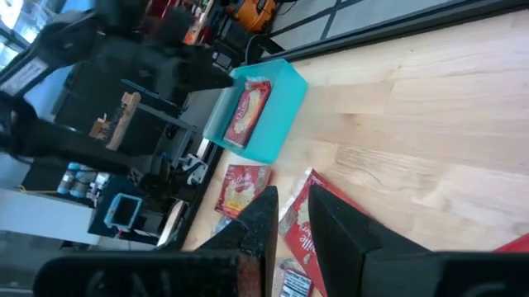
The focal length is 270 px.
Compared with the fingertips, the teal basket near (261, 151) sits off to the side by 0.7 in left.
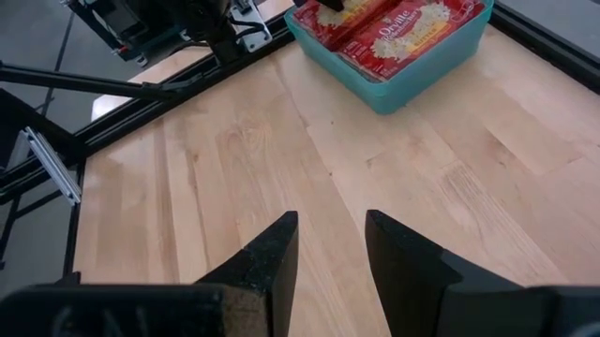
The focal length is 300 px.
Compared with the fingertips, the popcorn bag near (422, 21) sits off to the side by 5.9 in right.
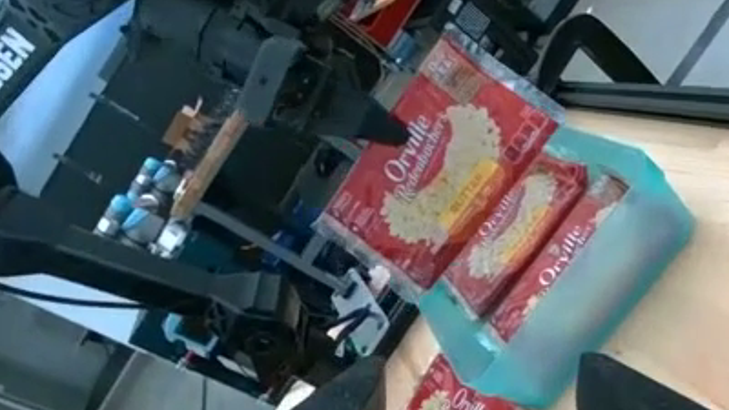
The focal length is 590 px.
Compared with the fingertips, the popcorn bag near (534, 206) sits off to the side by 3.5 in right.
